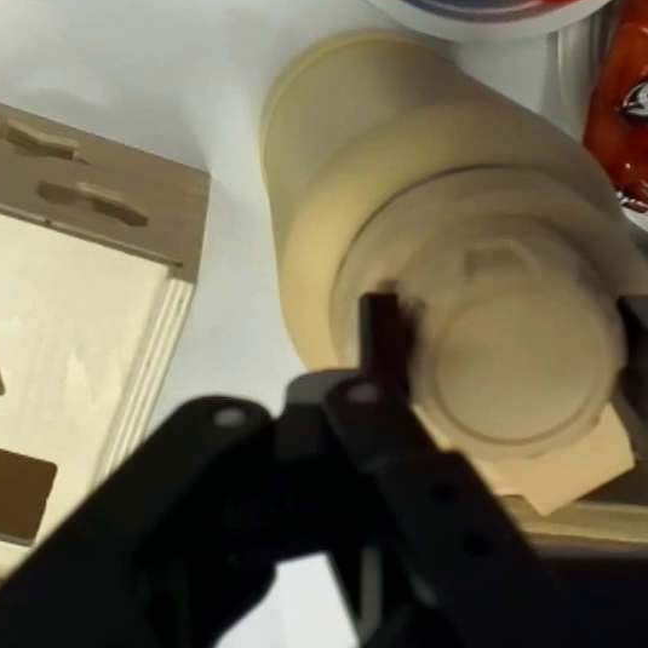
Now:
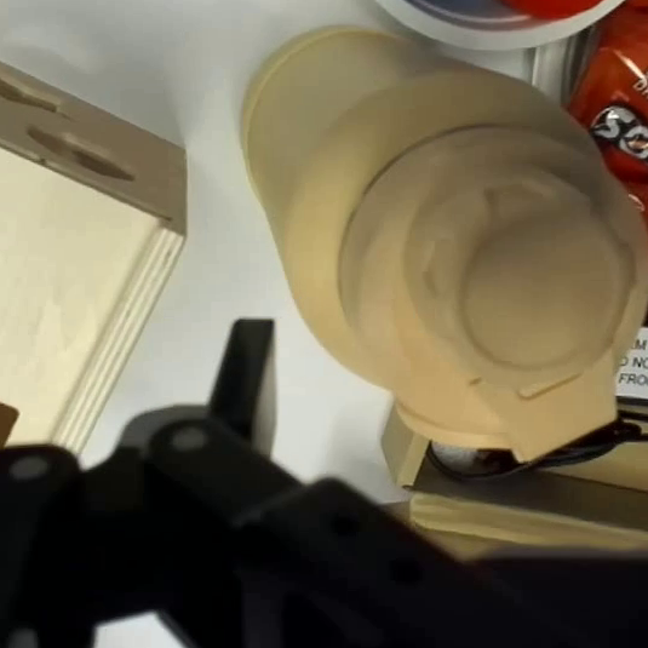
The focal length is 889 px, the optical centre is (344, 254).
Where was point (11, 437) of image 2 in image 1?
[53, 490]
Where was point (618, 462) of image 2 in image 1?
out of view
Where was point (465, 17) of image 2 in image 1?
[474, 10]
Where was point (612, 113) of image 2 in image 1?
[644, 89]
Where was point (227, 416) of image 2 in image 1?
on the gripper
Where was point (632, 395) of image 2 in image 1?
out of view
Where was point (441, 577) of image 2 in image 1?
on the gripper
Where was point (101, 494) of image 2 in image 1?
on the gripper
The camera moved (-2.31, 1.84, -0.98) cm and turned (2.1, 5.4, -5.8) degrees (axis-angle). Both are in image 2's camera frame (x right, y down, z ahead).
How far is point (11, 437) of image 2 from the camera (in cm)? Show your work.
Match in image 1: (53, 490)
Lens distortion: small
Without the rotation = (53, 490) rotated by (-2.1, -5.4, 5.8) degrees = (-72, 498)
Disparity in x = -72 - 11 = -83 px
Pixels from centre = -72 - 344 = -416 px
Depth = (focal length × move right - pixels from centre × move ahead) / disparity = (889 × (-2.31) - (-416) × (-0.98)) / (-83) = (-2053.59 - 407.68) / (-83) = -2461.27 / (-83) = 29.7 cm
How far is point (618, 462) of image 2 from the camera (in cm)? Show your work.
Match in image 1: out of view, so can't triangulate
Depth ≈ 49.2 cm
